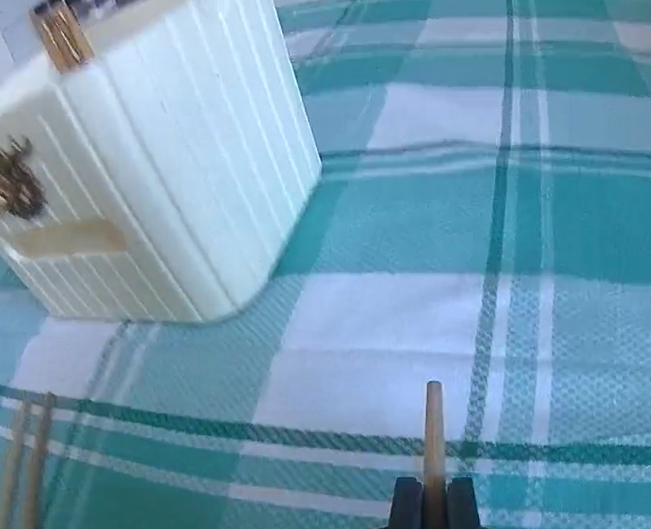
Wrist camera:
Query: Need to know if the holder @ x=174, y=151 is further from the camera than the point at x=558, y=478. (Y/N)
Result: Y
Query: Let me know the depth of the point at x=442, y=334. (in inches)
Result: 6.9 inches or so.
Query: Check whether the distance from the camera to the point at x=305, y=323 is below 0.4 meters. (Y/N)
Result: Y
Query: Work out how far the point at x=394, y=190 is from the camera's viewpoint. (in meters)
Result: Close to 0.244 meters.
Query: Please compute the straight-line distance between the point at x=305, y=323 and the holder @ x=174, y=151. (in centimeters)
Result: My estimate is 8.6 centimeters.
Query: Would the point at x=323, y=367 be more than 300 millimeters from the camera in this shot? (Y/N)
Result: N
